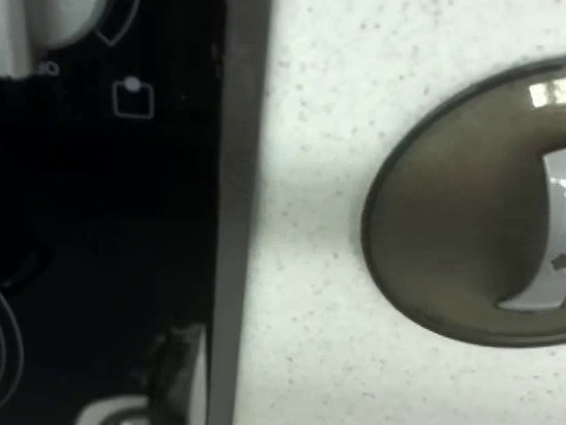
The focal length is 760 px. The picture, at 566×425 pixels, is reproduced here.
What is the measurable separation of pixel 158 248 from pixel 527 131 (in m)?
0.116

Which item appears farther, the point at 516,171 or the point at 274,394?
the point at 274,394

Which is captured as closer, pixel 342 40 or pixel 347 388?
pixel 342 40

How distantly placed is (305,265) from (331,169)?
40 millimetres

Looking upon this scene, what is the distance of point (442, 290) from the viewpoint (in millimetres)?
244

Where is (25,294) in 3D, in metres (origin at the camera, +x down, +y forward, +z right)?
(0.028, 0.256, -0.088)

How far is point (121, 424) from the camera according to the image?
0.112 meters

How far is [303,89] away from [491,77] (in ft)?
0.161

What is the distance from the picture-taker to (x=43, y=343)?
10.76 inches

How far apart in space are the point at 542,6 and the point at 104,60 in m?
0.110

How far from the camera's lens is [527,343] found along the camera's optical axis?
25.6 cm

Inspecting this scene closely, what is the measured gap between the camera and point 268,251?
0.245 metres

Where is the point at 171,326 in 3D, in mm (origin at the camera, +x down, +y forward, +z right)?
(40, 265, -39)

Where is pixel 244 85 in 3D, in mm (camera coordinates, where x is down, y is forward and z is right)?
(-33, 201, -10)

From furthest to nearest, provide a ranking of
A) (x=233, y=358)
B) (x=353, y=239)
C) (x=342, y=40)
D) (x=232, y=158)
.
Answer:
1. (x=233, y=358)
2. (x=353, y=239)
3. (x=232, y=158)
4. (x=342, y=40)

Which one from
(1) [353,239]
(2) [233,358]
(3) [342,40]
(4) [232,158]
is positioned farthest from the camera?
(2) [233,358]

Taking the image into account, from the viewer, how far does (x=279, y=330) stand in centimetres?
27.0

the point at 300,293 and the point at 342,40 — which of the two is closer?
the point at 342,40

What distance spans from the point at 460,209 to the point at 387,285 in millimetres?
37

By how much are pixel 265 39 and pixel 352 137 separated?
0.039m

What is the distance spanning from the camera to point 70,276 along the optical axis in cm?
25.1

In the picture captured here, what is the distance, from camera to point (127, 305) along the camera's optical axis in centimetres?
25.9

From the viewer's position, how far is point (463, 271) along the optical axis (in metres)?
0.238
